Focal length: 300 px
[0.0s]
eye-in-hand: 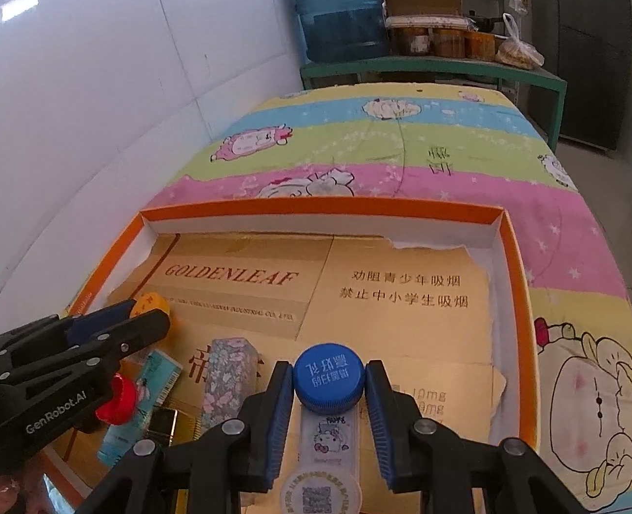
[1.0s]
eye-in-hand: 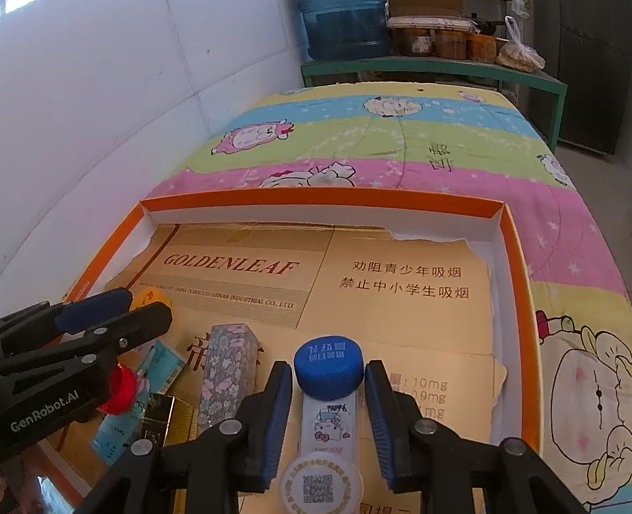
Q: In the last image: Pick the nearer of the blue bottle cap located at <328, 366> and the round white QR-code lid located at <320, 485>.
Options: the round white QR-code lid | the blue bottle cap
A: the round white QR-code lid
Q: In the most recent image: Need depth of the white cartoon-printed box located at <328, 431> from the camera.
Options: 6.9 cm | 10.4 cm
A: 10.4 cm
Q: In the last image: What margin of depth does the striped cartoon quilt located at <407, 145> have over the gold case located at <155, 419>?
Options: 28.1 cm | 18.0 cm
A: 18.0 cm
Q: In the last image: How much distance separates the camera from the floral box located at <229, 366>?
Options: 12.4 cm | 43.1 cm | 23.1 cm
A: 12.4 cm
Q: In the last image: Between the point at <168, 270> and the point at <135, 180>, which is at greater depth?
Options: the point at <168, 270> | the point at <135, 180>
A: the point at <135, 180>
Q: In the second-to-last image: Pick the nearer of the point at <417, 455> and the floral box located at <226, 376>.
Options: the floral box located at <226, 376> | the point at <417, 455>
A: the point at <417, 455>
